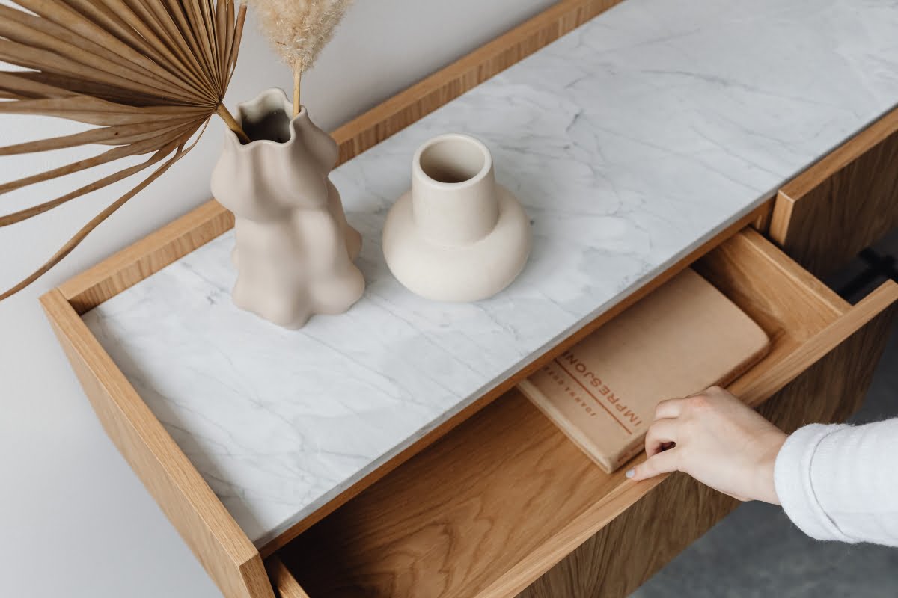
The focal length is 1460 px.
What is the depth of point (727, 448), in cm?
115.3
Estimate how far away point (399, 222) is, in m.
1.219
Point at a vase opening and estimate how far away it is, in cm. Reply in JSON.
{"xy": [453, 160], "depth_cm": 119.1}
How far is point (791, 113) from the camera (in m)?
1.351
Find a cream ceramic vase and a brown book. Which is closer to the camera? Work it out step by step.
Cream ceramic vase: at (286, 216), depth: about 114.8 cm
Brown book: at (645, 365), depth: about 132.5 cm
Compare the depths: 114.8 < 132.5
Closer to the camera: cream ceramic vase
